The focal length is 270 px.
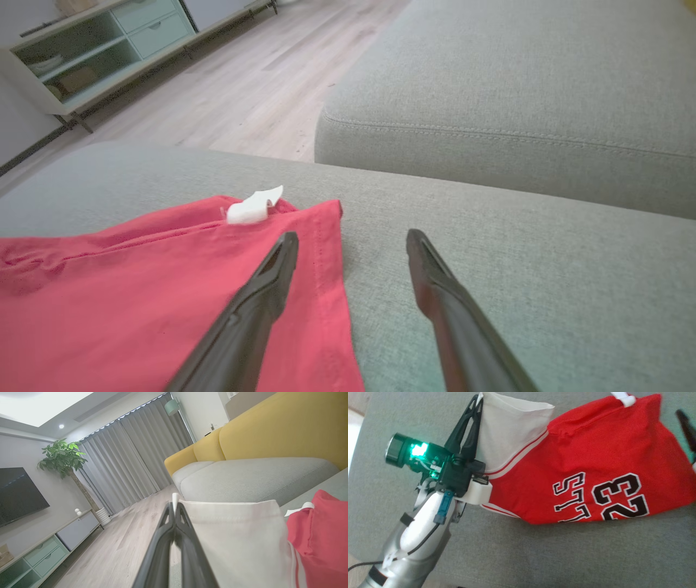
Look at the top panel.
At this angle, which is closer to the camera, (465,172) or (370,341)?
(370,341)

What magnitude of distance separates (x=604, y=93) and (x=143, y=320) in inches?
17.48

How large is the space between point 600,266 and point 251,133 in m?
1.15

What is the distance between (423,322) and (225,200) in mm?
153

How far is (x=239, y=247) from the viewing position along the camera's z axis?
0.533ft

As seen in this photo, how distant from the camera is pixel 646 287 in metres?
0.14

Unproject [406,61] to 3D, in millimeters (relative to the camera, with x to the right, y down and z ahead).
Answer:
(87, -233, 398)

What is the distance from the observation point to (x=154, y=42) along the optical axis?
164.8 centimetres

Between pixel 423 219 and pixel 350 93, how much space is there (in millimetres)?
279

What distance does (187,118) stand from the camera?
133.1 cm

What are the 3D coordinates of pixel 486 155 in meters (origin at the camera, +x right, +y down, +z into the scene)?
(0.159, -0.072, 0.306)

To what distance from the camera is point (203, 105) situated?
1.39 metres

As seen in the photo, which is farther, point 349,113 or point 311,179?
point 349,113

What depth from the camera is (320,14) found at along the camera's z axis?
2083 mm

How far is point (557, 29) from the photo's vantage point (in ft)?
1.20

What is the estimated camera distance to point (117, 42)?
150.9cm

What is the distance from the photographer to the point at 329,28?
1794 millimetres

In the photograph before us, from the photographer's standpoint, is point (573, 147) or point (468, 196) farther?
point (573, 147)

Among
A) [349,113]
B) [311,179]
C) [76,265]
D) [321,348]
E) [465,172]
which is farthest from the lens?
[349,113]

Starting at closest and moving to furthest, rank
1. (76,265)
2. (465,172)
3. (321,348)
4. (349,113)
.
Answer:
(321,348), (76,265), (465,172), (349,113)

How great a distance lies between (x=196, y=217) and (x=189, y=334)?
8.6 cm

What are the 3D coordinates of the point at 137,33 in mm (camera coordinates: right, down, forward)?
(-1281, -1115, 1552)

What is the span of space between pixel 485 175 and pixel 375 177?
0.493 feet
